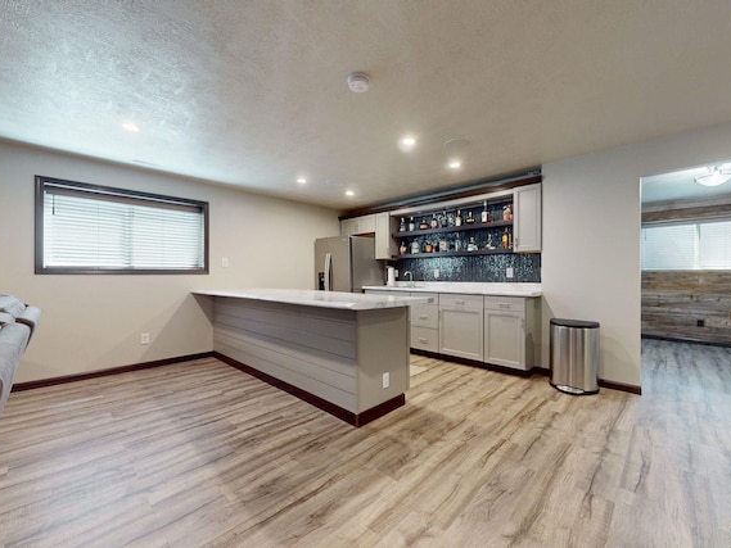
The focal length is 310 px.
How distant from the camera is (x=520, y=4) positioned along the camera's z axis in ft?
4.62

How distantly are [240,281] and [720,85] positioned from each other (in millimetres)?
5230

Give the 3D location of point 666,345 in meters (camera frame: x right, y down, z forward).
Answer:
(4.77, 1.14, 4.73)

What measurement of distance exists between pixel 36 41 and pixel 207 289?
3.09 meters

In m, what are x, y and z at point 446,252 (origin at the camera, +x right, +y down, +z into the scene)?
(1.20, -0.32, 4.53)

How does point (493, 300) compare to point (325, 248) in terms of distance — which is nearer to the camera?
point (493, 300)

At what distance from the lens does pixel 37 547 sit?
1395 millimetres

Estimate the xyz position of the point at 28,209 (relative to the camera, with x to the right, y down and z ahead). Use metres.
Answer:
(-3.35, -0.64, 3.28)

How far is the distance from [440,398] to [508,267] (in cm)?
215

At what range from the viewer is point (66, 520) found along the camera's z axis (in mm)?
1546

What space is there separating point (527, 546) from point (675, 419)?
2.04 metres

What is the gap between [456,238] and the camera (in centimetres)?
468

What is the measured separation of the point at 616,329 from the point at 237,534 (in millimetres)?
3520

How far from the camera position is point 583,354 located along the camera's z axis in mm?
2913

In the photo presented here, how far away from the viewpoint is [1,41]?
175 cm

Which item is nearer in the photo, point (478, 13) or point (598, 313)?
point (478, 13)

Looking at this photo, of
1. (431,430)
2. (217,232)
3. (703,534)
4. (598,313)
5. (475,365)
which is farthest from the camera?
(217,232)

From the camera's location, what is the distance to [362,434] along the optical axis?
7.41ft

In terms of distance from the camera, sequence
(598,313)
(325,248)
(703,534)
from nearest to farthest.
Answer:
(703,534) < (598,313) < (325,248)

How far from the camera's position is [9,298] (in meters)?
2.11

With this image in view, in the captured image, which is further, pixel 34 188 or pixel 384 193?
pixel 384 193

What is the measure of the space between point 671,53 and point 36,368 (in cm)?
571

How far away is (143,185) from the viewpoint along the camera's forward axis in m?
3.94
